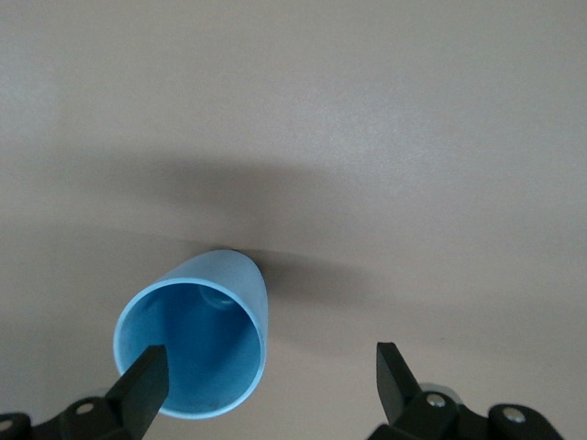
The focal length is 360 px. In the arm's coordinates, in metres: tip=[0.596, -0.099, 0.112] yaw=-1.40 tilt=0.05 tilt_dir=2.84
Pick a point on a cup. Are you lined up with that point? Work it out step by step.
Cup: pixel (194, 344)
Where the gripper would land: (283, 273)
Offset right in the picture ≈ -0.059 m
Offset up in the picture ≈ -0.034 m
Picture right, in the arm's axes = (cos(yaw), sin(yaw)) = (cos(-1.40), sin(-1.40)) = (0.170, -0.985)
Picture up, in the arm's axes = (-sin(yaw), cos(yaw)) = (0.985, 0.170)
Move = offset right · picture right + offset up · picture up = -0.059 · (0.170, -0.985) + (-0.034) · (0.985, 0.170) = (-0.044, 0.052) m
Goal = tip + move = (0.596, -0.099) + (-0.044, 0.052) = (0.552, -0.047) m
Length of the move = √((-0.044)² + 0.052²) = 0.068 m
Lined up (within 0.02 m)? 0.068 ≥ 0.02, so no
